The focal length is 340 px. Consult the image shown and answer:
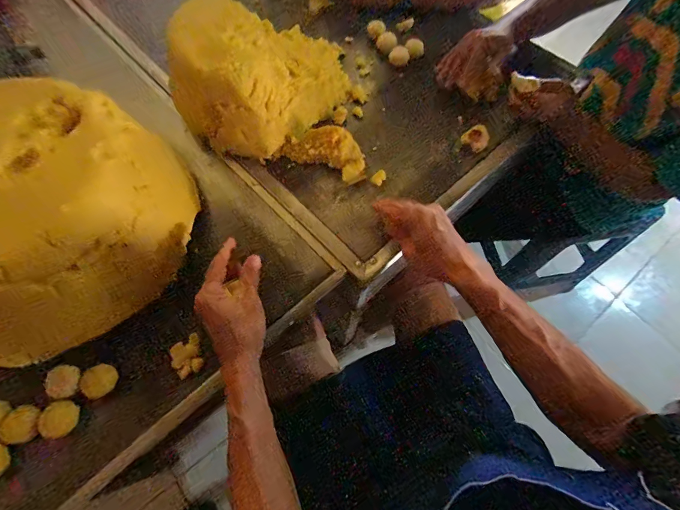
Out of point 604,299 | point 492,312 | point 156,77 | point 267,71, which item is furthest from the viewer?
point 604,299

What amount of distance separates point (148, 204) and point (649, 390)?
66.24 inches

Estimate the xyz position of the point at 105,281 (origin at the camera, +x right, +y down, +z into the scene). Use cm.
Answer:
(-25.1, 2.8, 36.4)

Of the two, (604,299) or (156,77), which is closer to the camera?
(156,77)

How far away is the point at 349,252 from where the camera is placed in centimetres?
48.8

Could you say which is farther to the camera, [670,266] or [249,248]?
[670,266]

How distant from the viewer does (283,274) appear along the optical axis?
476mm

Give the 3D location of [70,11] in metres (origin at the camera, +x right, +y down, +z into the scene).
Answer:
(-0.556, -0.502, 0.700)

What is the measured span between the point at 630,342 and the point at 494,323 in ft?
4.073

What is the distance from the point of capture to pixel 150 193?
41.8 centimetres

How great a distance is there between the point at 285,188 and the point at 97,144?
0.241 metres

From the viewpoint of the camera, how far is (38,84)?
1.370ft

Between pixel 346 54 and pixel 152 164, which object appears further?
pixel 346 54

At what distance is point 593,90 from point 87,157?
85.4 centimetres

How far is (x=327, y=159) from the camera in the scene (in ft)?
1.765

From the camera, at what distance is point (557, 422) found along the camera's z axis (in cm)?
39.6

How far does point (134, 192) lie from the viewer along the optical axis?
401 mm

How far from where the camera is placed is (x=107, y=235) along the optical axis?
1.215 feet

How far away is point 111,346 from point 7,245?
5.32 inches

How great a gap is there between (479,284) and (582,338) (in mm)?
1261

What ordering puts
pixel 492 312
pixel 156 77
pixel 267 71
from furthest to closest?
1. pixel 156 77
2. pixel 267 71
3. pixel 492 312

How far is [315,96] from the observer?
0.556 m

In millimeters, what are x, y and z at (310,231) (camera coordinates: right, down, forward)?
(-43, -34, 501)
